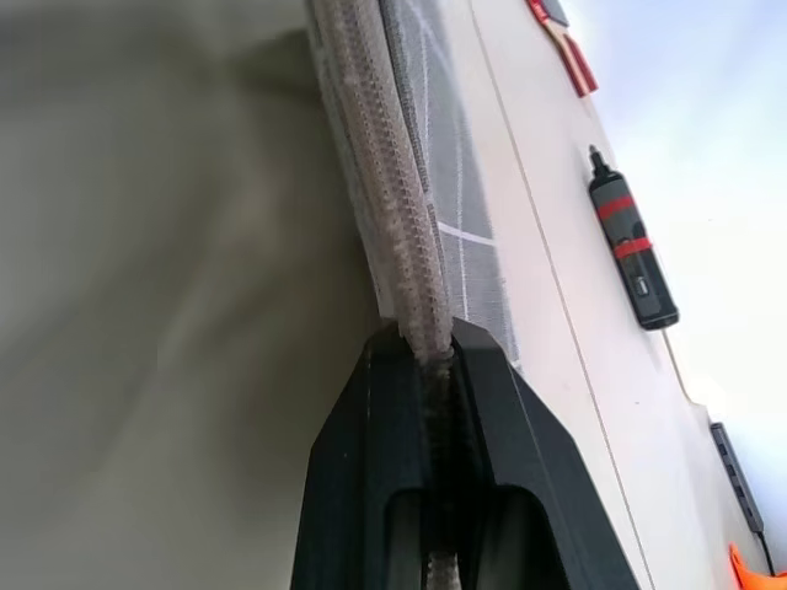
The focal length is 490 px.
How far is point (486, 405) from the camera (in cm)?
6.5
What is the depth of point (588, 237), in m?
0.407
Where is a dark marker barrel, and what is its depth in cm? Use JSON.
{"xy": [616, 208], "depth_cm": 43.9}
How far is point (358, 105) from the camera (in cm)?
7.0
